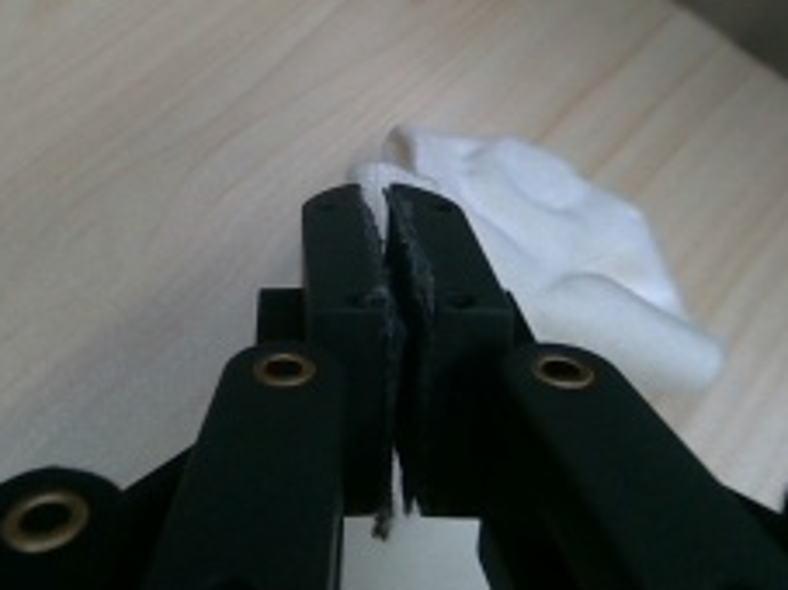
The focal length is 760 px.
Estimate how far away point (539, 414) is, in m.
0.07
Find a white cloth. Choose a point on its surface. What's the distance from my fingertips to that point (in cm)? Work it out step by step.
Where the fingertips would meet: at (373, 248), depth ≈ 11.4 cm
White cloth: at (567, 241), depth ≈ 15.7 cm
Ahead = object depth − fingertip depth = 15.7 − 11.4 = 4.3 cm
Right of the fingertips ≈ 4.4 cm
Down from the fingertips ≈ 0.1 cm
Straight-line distance = √(ahead² + right² + down²) = √(4.3² + 4.4² + 0.1²) = 6.2 cm
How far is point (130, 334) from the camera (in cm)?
15.4
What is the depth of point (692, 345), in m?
0.15
